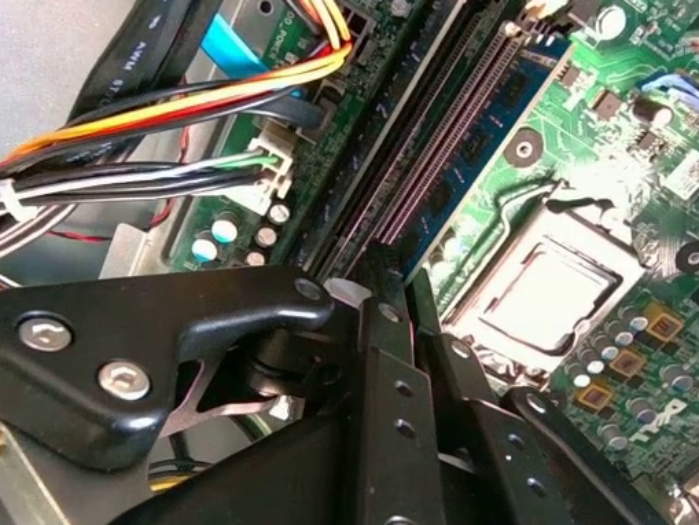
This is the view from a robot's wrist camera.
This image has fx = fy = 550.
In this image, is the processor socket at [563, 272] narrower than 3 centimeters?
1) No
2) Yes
1
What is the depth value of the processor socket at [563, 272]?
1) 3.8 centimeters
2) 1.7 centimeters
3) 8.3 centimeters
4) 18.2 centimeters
4
